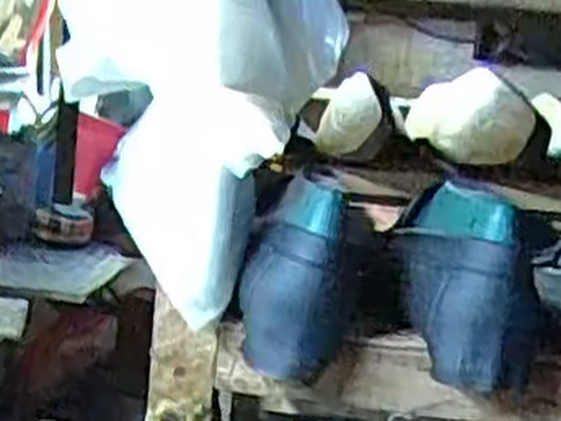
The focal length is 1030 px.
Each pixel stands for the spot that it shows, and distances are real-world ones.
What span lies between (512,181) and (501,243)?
0.377m

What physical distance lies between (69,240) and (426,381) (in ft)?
2.651

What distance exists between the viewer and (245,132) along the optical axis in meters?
0.596

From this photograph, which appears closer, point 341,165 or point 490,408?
point 490,408

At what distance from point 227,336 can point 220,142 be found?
12.4cm

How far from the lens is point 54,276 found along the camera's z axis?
3.950 feet

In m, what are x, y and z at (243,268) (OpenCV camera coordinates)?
(-0.024, 0.037, 0.652)

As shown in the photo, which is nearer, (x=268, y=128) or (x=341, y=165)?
(x=268, y=128)

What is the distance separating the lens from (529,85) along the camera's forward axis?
85.25 inches

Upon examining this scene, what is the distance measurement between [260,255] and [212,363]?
7.6 cm

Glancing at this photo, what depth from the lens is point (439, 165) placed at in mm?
1059

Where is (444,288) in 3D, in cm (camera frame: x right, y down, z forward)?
(9.8, 4.7, 62.4)

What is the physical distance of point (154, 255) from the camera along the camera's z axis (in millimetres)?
621

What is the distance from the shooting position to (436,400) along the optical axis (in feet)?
2.092

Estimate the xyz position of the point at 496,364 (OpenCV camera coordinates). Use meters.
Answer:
(0.123, 0.089, 0.598)

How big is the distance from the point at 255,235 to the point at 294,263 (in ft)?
0.209

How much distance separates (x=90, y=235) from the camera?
4.458 ft

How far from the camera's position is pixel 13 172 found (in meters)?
1.328

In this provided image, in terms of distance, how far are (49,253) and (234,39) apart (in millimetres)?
792

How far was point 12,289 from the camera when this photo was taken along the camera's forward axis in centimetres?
112.4

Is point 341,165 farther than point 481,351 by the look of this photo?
Yes
